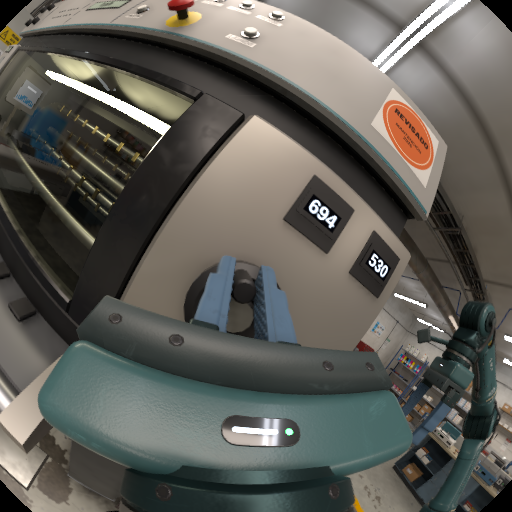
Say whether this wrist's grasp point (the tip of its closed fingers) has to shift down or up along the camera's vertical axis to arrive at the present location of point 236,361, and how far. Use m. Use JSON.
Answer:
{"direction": "down", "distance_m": 0.018}

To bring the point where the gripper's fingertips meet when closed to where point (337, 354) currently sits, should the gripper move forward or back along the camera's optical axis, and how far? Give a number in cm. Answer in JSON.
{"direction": "back", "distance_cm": 8.5}

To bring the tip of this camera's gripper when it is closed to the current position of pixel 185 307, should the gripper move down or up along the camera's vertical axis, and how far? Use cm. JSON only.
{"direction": "down", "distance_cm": 3.1}

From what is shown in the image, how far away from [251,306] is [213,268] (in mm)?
45

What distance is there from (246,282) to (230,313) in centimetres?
5.4

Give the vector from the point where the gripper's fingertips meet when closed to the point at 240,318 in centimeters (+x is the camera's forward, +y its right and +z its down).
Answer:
(1.4, -0.5, 4.0)

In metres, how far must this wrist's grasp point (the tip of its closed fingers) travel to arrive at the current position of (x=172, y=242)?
0.084

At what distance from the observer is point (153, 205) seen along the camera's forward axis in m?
0.185

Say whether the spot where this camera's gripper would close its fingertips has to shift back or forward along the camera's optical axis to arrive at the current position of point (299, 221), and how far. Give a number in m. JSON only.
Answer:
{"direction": "forward", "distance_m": 0.045}

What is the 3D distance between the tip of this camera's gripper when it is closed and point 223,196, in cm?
8.2

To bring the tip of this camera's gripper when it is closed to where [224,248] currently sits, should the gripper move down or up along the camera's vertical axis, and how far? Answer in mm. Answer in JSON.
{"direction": "up", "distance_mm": 19}

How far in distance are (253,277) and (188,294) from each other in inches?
2.21

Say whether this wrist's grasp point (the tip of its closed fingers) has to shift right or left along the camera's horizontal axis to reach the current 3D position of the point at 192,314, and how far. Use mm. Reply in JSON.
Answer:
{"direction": "left", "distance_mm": 45}

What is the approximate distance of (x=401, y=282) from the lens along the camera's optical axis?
4.514 m

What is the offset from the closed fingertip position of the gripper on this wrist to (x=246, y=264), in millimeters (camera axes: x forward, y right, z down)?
(15, 0, -5)

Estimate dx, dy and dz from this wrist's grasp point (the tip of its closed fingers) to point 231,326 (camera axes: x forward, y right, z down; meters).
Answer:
(0.014, -0.013, 0.047)

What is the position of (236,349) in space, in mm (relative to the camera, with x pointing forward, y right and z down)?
(58, -6, 29)

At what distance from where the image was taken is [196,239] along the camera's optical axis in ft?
0.621

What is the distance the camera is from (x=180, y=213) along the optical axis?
0.607 feet

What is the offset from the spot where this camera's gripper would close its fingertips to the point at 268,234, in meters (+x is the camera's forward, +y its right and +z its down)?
(0.045, 0.020, -0.033)
